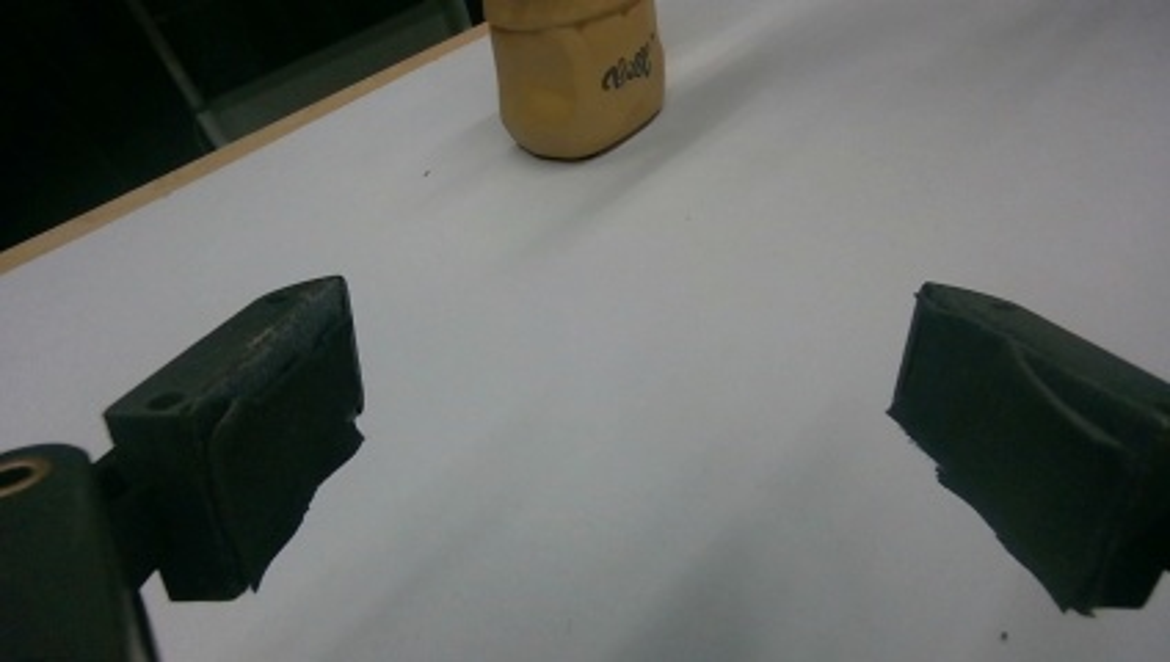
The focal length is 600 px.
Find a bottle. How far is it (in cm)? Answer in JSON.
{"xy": [575, 48], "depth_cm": 25.0}
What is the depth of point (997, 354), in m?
0.07
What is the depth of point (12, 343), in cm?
26.3
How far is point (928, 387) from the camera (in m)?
0.09
